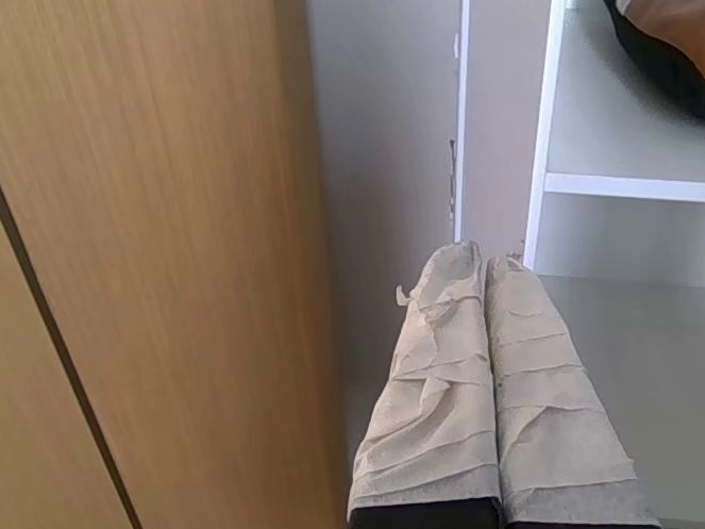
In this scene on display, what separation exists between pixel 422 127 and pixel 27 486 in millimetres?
356

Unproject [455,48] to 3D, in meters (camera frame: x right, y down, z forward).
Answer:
(0.062, -0.128, 0.415)

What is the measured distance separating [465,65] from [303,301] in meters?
0.182

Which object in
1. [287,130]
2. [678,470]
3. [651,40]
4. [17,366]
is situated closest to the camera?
[287,130]

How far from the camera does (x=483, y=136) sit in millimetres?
448

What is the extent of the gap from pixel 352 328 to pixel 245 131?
0.282 meters

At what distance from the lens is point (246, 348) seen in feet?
1.204

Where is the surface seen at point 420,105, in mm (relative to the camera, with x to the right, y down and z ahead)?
(43, -98, 435)

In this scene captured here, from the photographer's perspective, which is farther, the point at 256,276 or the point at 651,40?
the point at 651,40

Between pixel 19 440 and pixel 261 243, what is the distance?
0.777 feet

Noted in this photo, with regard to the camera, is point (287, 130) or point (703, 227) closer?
point (287, 130)

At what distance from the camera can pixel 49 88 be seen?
0.303 metres

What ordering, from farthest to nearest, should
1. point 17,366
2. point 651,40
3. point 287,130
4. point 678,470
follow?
point 678,470
point 651,40
point 17,366
point 287,130

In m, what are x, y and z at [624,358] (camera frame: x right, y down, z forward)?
(0.426, 0.146, 1.046)

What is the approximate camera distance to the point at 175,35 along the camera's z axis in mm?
286

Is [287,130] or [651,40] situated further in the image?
[651,40]

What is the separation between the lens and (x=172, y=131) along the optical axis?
29.9 centimetres

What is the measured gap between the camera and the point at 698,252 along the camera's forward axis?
1135mm

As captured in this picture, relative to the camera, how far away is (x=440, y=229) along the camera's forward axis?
0.483m

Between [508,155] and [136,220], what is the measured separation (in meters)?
0.243

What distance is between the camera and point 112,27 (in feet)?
0.972

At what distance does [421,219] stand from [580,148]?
22.6 centimetres

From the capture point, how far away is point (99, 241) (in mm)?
338
